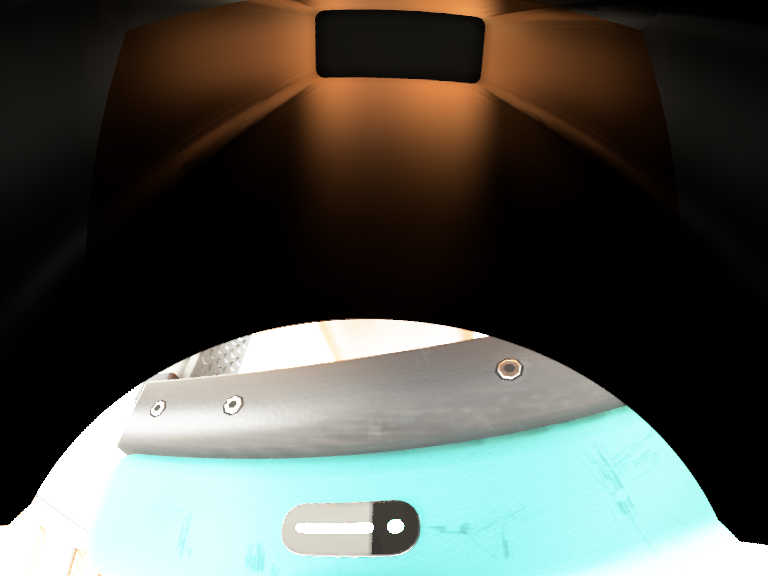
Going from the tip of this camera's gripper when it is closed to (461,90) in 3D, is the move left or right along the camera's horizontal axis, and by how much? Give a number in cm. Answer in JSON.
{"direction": "right", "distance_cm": 1.9}

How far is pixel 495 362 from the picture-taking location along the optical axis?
0.060 m

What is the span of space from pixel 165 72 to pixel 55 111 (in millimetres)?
17

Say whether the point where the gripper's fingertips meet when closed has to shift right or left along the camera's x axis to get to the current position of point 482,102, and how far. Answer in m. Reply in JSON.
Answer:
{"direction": "right", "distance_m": 0.021}

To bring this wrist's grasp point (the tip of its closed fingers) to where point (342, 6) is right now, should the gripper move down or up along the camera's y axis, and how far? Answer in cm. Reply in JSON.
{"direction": "up", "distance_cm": 6.1}

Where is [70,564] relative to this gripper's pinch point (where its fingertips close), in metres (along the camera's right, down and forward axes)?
(-2.948, 2.619, 1.858)

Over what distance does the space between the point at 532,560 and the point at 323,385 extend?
45 millimetres

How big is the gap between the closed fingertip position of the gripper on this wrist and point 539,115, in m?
0.089

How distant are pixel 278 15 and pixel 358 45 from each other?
49 millimetres

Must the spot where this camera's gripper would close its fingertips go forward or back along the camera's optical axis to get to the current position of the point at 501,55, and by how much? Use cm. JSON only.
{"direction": "back", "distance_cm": 6.1}

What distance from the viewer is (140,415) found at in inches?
2.71

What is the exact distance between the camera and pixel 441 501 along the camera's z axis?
0.142ft

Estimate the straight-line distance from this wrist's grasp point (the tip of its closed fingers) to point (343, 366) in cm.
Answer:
9.1

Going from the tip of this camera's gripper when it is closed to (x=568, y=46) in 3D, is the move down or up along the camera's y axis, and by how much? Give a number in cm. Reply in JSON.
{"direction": "up", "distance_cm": 2.2}

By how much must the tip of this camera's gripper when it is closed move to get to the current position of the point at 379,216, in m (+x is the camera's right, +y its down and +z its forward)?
(-0.003, 0.016, -0.122)

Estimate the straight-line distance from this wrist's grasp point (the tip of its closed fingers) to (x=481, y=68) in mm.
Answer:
73

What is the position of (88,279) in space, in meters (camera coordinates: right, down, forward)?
(-0.021, -0.001, 0.022)

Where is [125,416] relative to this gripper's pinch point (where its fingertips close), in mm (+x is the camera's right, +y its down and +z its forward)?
(-255, 147, 146)

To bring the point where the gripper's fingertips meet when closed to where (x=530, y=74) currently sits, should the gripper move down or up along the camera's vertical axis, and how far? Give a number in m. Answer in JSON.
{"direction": "up", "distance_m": 0.027}

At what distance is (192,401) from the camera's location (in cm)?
6.9
